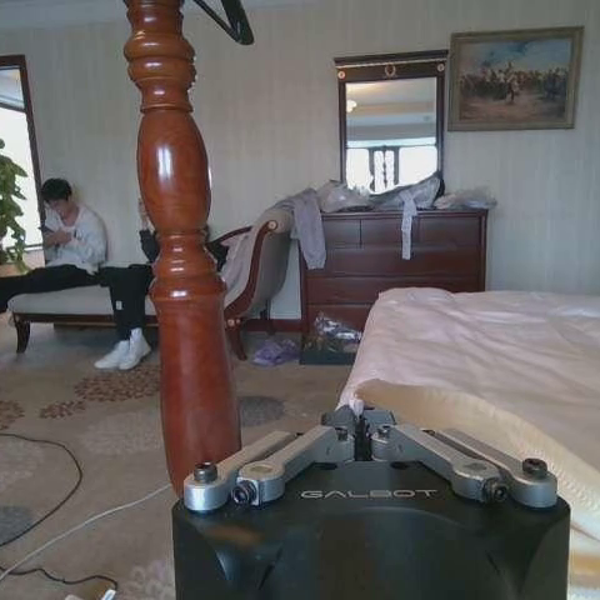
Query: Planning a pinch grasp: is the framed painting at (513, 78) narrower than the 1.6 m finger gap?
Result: yes
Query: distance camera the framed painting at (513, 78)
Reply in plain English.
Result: Measured from the camera, the framed painting at (513, 78) is 126.9 in away.
